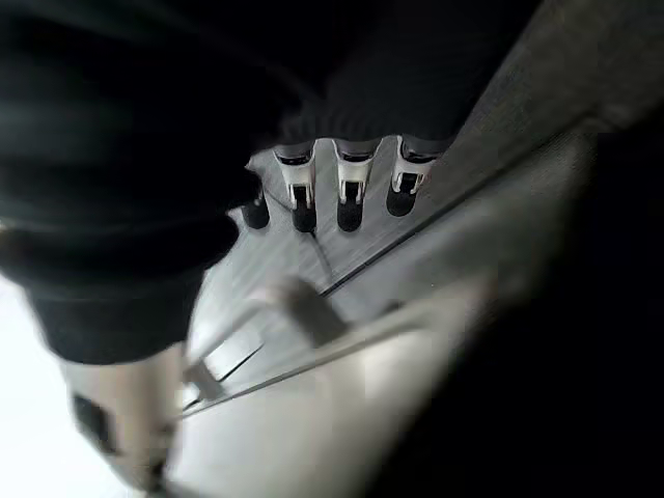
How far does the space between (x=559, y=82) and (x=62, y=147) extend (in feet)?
1.812

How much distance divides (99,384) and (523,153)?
572 millimetres

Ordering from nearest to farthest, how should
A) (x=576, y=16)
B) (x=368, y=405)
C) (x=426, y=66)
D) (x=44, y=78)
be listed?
(x=44, y=78) < (x=426, y=66) < (x=368, y=405) < (x=576, y=16)

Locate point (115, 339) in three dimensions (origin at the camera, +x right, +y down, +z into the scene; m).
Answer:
(-0.042, 0.015, 0.068)

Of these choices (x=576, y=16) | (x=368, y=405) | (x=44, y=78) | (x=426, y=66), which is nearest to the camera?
(x=44, y=78)

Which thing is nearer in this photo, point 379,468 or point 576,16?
point 379,468

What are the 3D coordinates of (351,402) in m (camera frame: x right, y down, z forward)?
(0.011, 0.043, 0.103)

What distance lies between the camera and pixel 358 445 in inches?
3.42

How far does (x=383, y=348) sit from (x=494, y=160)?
0.501 metres

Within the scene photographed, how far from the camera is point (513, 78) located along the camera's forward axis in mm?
441

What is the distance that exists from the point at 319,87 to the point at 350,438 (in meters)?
0.088

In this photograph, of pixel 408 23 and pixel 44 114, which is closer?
pixel 44 114

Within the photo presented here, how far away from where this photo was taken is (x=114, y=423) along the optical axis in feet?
0.318

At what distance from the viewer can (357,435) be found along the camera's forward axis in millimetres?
91

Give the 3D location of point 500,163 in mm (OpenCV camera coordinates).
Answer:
(286, -158, 506)

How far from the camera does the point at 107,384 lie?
7.9 cm

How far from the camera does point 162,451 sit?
0.386 feet

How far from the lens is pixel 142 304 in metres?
0.063

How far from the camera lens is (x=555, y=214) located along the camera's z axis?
0.141 metres

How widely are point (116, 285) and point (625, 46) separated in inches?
21.89

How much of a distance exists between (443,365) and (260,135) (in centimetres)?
7.4

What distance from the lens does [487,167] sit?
0.520 m

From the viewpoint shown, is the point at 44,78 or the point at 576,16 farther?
the point at 576,16
